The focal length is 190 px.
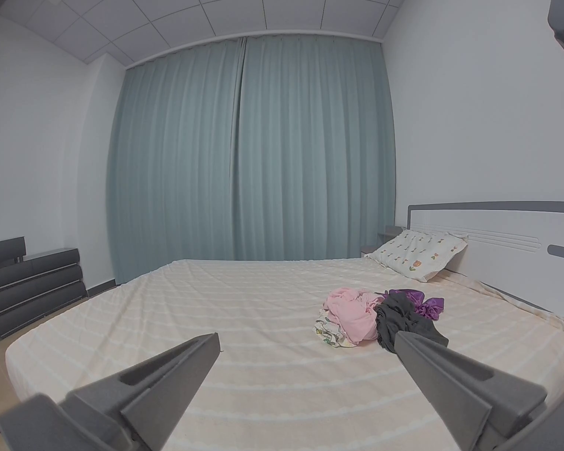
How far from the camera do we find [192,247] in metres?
1.914

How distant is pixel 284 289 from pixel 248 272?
1.225 feet

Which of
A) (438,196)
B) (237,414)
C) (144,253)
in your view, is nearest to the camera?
(237,414)

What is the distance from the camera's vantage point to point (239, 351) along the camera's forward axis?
460 millimetres

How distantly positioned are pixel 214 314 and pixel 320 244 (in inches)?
51.79

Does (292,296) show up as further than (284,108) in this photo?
No

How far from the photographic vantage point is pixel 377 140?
1.742 metres

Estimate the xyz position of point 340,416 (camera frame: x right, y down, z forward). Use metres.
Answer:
(0.098, 0.350, 0.243)

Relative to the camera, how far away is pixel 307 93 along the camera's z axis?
176.5 centimetres

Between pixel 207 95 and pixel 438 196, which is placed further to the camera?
pixel 207 95

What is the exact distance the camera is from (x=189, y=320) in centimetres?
61.7

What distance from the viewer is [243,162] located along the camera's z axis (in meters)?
1.834

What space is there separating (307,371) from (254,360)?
139mm

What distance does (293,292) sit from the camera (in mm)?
872

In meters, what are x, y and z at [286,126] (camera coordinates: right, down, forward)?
(0.024, -0.975, 1.795)

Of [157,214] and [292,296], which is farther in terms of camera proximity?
[157,214]

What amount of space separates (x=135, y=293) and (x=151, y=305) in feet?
0.691

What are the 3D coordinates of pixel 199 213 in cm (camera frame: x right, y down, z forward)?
(-83.4, -13.2, 188.9)

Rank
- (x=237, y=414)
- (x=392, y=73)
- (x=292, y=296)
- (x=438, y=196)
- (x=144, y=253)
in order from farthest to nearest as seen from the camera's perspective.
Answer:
(x=144, y=253)
(x=392, y=73)
(x=438, y=196)
(x=292, y=296)
(x=237, y=414)

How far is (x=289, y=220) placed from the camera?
5.992ft

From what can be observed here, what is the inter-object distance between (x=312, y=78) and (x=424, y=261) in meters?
2.027

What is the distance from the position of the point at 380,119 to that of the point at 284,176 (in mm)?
1183

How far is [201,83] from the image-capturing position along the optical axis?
5.971 ft
